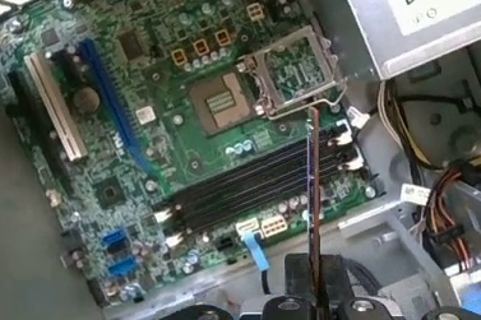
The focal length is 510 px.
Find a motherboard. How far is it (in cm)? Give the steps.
Position in the image: (157, 96)
Opposite edges: (37, 171), (331, 53)
Span in pixels = sqrt((331 - 37)**2 + (171 - 53)**2) = 317 px
Physical span ~ 24.7 cm
Depth = focal length * physical span / span in pixels = 510 * 24.7 / 317 = 39.7 cm
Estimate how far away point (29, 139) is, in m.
0.395
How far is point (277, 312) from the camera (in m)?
0.114
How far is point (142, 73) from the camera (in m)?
0.391
